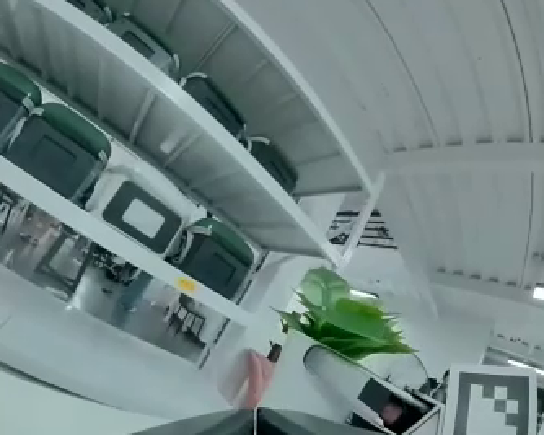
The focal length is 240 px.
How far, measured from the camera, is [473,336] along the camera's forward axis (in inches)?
125.36

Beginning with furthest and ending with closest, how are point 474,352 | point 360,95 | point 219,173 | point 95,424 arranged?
1. point 474,352
2. point 360,95
3. point 219,173
4. point 95,424

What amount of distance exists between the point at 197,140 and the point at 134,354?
937mm

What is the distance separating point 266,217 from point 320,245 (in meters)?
0.279

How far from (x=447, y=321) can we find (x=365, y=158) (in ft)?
11.256

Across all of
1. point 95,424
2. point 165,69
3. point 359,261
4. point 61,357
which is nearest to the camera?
point 95,424

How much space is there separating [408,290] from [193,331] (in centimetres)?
405.2

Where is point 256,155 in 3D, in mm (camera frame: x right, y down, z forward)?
(-59, -245, 996)

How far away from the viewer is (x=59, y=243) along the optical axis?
87.87 inches

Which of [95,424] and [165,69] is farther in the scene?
[165,69]

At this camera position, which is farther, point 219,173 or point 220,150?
point 219,173

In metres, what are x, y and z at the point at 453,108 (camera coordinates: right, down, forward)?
(1.331, -0.881, 1.656)

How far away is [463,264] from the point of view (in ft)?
9.426

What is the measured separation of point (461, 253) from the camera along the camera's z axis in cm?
273.8

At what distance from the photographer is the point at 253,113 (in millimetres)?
1264

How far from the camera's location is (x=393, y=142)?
2.241 meters

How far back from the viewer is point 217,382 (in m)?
1.162

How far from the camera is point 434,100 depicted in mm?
1708

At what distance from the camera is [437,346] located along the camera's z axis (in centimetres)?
340.4

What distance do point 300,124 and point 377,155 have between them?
4.625ft

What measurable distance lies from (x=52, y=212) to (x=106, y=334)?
723 millimetres

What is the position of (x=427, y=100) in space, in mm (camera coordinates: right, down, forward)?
(1159, -940, 1739)

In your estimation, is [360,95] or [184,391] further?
[360,95]
